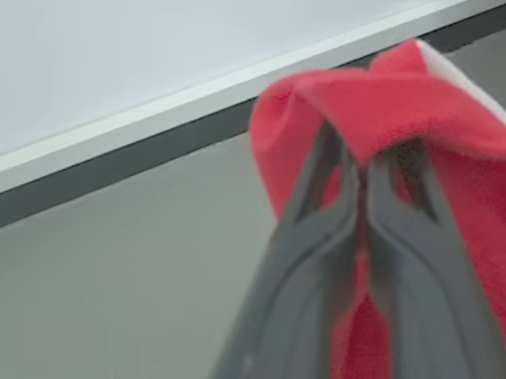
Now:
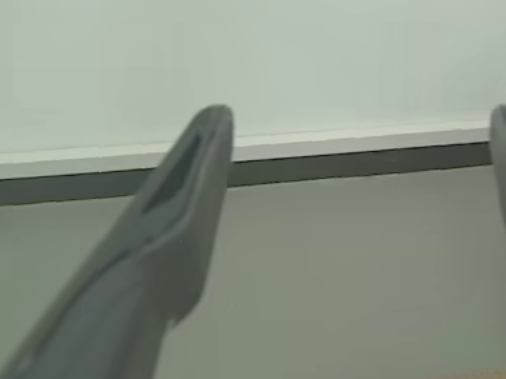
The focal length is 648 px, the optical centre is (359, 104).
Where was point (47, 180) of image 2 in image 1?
out of view
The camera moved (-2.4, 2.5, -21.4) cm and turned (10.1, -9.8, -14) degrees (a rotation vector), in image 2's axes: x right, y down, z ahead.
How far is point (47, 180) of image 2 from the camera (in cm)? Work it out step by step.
In image 1: out of view, so can't triangulate
Depth: about 67.5 cm
